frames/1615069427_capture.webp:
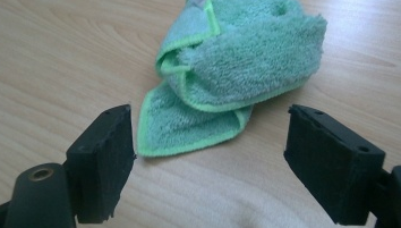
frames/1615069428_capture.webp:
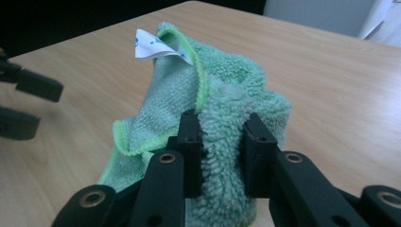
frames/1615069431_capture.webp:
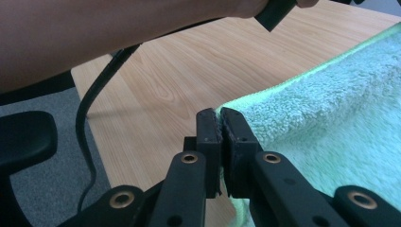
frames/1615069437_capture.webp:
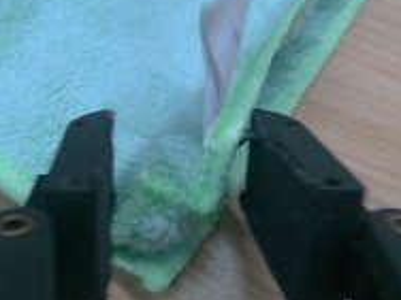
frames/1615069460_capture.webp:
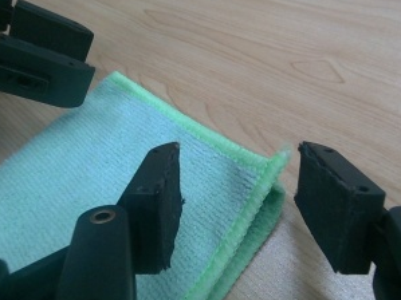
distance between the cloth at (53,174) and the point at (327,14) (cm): 18.8
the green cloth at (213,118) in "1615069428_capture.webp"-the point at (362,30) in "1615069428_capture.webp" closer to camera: green cloth at (213,118) in "1615069428_capture.webp"
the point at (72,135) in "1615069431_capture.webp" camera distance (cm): 110.1
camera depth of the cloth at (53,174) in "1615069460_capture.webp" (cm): 14.2
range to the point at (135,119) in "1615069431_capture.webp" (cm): 24.3
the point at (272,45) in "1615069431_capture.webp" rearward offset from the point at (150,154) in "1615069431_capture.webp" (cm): 15.1
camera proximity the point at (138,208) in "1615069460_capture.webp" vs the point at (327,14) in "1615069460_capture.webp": point at (138,208) in "1615069460_capture.webp"
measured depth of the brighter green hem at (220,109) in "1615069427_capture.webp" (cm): 16.0
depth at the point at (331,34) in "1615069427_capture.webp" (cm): 23.7
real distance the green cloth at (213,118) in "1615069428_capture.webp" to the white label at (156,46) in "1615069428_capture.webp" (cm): 5.2
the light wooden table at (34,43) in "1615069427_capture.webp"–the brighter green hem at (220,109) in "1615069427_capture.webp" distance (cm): 20.8
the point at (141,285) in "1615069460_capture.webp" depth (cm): 9.2
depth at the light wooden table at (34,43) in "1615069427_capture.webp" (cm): 23.7
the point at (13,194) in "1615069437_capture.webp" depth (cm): 10.6
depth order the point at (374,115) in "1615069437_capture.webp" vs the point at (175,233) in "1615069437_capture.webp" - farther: point at (374,115) in "1615069437_capture.webp"
